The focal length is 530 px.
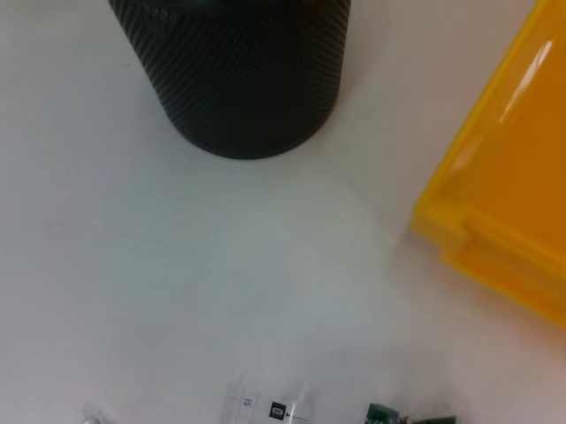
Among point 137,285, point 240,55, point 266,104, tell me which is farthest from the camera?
point 137,285

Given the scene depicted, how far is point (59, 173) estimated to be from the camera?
22.6cm

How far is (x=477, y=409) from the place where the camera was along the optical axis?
193 millimetres

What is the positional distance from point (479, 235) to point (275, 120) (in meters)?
0.08

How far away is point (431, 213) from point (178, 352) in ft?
0.36

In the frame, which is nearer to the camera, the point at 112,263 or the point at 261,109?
the point at 261,109

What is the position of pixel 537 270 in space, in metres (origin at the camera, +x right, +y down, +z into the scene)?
(0.073, 0.017, 0.158)

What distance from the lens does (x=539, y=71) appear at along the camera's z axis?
0.750ft

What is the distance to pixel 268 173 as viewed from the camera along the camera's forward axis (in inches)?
8.76

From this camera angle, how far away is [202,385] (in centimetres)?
19.9

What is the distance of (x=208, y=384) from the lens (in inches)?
7.84

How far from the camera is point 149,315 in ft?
0.68

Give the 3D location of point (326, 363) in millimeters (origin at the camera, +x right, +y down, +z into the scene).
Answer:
(14, 56, 200)

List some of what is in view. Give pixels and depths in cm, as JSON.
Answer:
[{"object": "pen holder", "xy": [243, 71], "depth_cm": 16.0}]

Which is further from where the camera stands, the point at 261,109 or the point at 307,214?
the point at 307,214

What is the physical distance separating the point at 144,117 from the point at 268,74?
8.7cm

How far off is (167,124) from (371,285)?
0.359ft

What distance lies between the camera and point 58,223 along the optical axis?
22.0 centimetres
